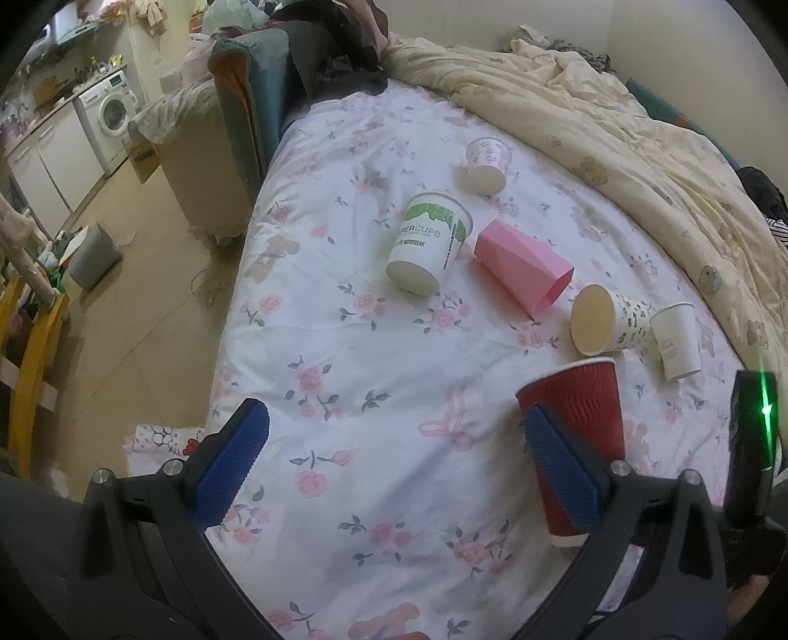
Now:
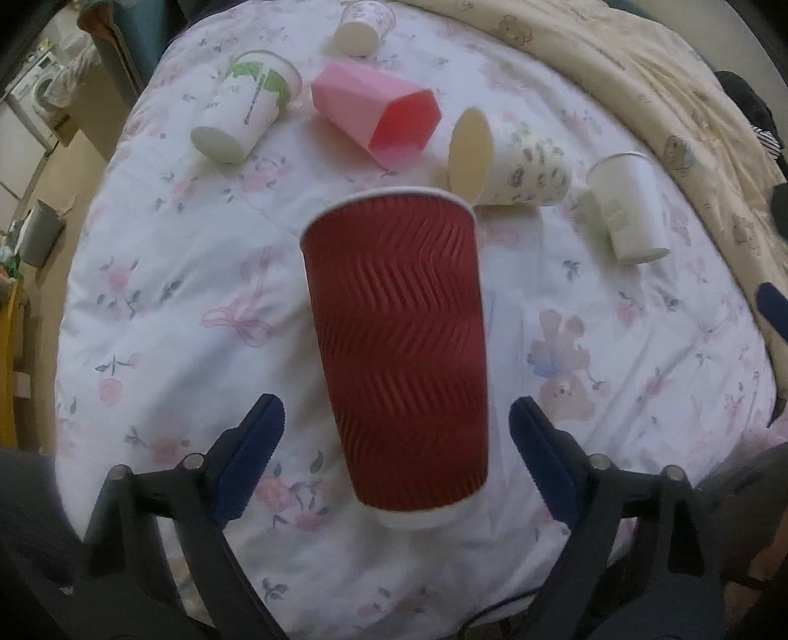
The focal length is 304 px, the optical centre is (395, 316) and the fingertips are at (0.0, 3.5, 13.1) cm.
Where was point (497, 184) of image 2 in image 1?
[612, 343]
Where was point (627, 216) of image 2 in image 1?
[676, 350]
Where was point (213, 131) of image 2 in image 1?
[419, 269]
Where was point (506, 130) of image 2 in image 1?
[619, 305]
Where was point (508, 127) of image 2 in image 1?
[620, 304]
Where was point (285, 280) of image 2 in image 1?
[479, 402]
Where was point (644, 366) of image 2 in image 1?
[681, 449]
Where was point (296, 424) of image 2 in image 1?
[494, 503]
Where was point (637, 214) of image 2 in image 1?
[682, 348]
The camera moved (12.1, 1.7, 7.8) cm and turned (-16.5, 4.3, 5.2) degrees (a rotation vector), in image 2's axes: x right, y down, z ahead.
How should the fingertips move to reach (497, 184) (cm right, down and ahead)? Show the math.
Match in image 1: (612, 343)
Lens distortion: too large to triangulate
Depth ≈ 15.9 cm
Right of the camera ≈ 6.0 cm
Down from the camera ≈ -7.7 cm
Offset = (right, down, depth) − fingertips = (6.0, -7.7, 15.9) − (0.0, 3.5, 13.1) = (6.0, -11.2, 2.8) cm
Between the fingers? no
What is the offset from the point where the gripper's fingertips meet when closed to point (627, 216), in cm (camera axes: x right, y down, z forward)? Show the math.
Match in image 1: (676, 350)
Lens distortion: too large to triangulate
Depth ≈ 17.4 cm
Right of the camera ≈ 17.9 cm
Down from the camera ≈ -7.6 cm
Offset = (right, down, depth) − fingertips = (17.9, -7.6, 17.4) − (0.0, 3.5, 13.1) = (17.9, -11.1, 4.3) cm
Between the fingers? no
